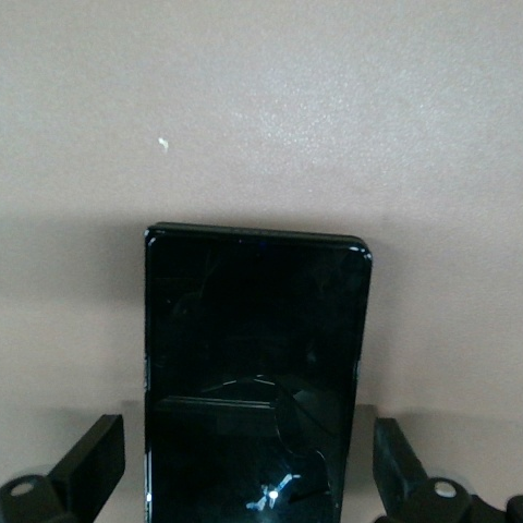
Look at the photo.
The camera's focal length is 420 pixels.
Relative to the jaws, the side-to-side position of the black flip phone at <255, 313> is 0.4 cm right.
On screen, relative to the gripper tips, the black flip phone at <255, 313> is higher.
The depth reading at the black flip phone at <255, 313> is 13.0 cm.
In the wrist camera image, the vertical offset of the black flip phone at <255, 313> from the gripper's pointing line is 5.1 cm up.
